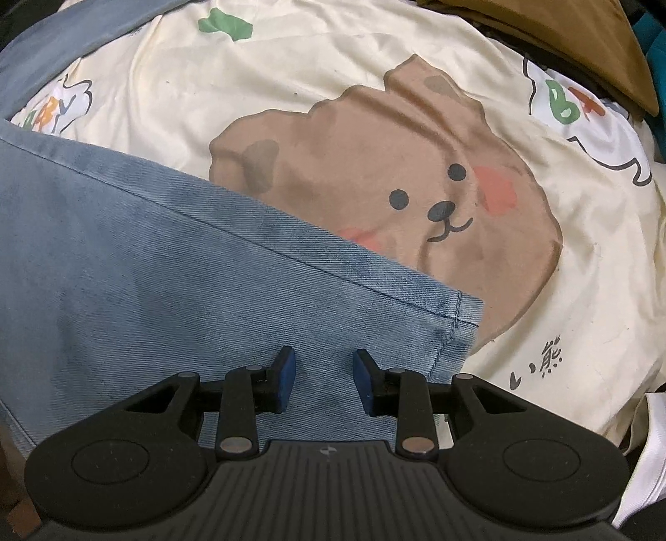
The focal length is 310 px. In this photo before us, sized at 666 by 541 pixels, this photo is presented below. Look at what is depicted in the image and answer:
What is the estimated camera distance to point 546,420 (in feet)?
0.190

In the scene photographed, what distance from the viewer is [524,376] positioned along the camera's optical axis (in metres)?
0.142

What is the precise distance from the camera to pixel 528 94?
0.551 feet

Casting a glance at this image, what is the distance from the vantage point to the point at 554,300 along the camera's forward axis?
0.146m

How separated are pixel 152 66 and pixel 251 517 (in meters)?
0.290

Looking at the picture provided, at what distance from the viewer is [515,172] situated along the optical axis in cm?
16.1

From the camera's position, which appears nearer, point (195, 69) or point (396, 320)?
point (396, 320)

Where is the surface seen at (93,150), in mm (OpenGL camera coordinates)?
(-164, 91, -143)

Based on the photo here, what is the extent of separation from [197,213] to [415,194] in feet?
0.371

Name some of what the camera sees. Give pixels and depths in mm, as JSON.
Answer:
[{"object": "trouser leg", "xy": [187, 271], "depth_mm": 141}, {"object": "cream bear-print sheet", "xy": [333, 104], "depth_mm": 162}]

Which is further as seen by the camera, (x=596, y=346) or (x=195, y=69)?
(x=195, y=69)

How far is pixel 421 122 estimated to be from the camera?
161 millimetres

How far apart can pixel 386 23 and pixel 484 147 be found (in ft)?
0.454

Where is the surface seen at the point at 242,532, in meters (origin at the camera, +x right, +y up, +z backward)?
(-0.015, -0.038, -0.035)

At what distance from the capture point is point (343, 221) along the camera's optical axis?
0.498ft

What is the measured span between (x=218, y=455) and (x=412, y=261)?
124mm

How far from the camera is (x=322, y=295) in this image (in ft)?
0.467
